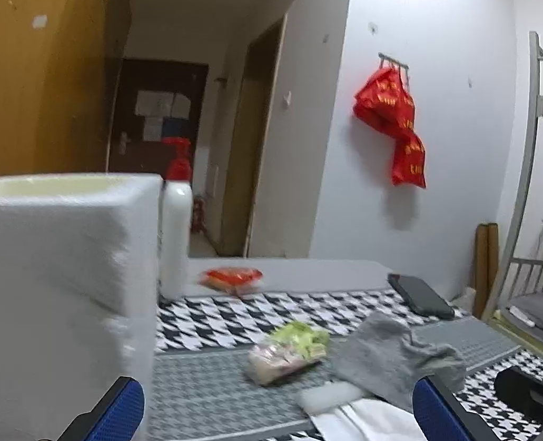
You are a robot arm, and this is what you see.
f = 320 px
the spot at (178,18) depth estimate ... 3.22 metres
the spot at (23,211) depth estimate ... 0.11 metres
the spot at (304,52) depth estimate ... 1.72 metres
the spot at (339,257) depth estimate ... 1.58 metres
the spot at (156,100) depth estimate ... 3.48 metres
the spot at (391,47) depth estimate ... 1.44 metres
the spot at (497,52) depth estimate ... 1.75 metres
